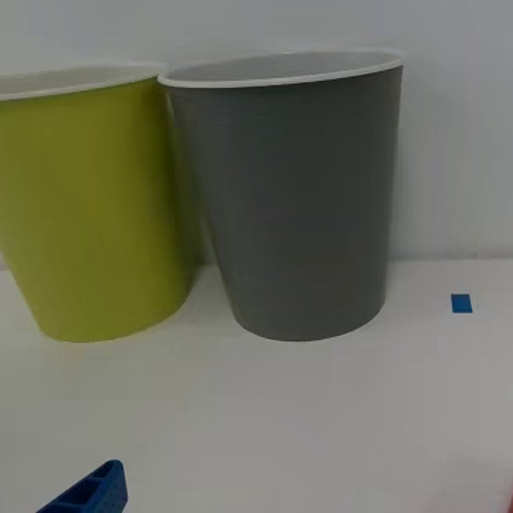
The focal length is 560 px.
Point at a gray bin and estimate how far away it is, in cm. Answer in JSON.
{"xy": [292, 196], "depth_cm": 43.0}
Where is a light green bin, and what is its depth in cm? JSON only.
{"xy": [82, 203], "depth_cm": 46.2}
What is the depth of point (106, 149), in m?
0.450
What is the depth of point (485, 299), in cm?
56.1
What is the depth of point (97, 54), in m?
0.567
